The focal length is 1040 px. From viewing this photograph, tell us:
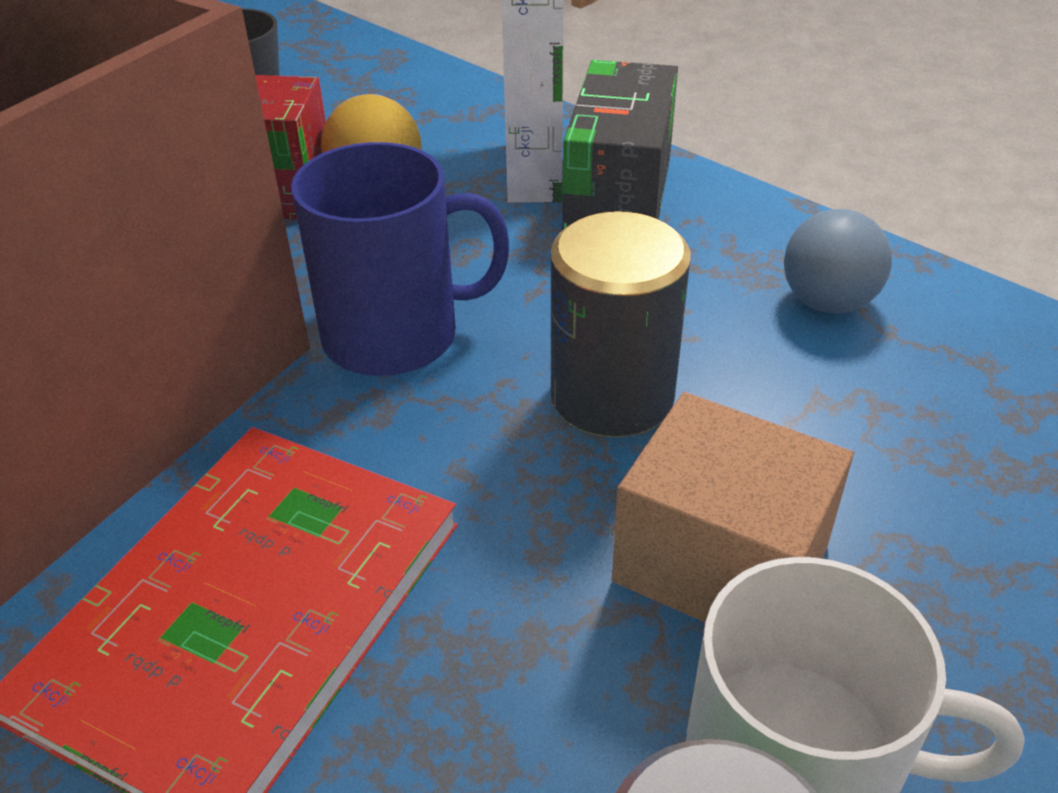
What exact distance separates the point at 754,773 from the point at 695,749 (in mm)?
20

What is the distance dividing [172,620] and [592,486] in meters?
0.23

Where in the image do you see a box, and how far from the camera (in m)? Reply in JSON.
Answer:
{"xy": [721, 503], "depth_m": 0.468}

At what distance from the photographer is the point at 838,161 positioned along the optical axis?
236.6 centimetres

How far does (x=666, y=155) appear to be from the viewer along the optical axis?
759 millimetres

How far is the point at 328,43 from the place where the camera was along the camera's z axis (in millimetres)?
1001

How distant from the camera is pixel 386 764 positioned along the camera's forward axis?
1.490 feet

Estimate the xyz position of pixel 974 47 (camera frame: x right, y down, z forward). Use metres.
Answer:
(1.198, -0.940, 2.799)

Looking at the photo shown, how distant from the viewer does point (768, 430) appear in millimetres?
502

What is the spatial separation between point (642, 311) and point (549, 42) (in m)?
0.26

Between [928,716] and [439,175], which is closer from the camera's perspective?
[928,716]

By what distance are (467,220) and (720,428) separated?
0.33 meters

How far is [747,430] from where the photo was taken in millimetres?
502

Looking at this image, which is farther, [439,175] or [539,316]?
[539,316]

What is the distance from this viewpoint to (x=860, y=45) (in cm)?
281.6

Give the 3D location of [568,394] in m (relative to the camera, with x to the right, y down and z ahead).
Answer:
(0.022, -0.001, 0.589)

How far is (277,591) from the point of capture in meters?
0.50
